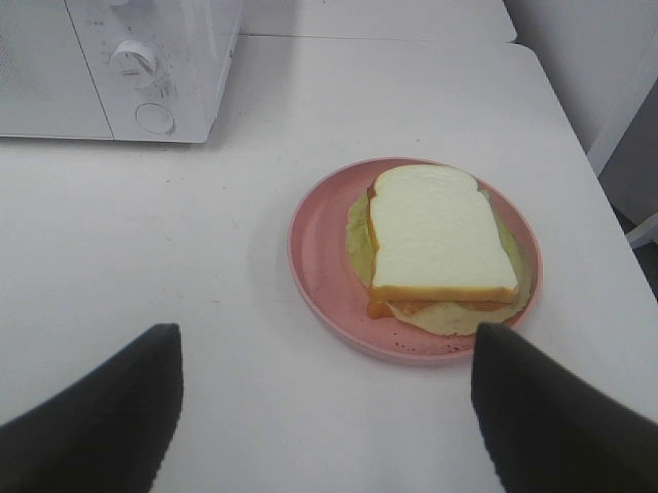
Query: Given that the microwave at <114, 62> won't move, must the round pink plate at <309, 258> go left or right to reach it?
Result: left
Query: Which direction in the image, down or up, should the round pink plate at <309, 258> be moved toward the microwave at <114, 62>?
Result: up
